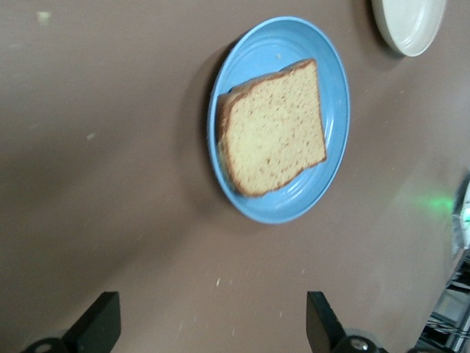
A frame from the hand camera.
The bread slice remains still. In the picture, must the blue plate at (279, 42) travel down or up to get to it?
down
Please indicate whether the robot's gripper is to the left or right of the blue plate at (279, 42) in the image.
left
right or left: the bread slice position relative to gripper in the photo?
right
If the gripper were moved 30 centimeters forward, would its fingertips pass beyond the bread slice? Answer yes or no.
yes
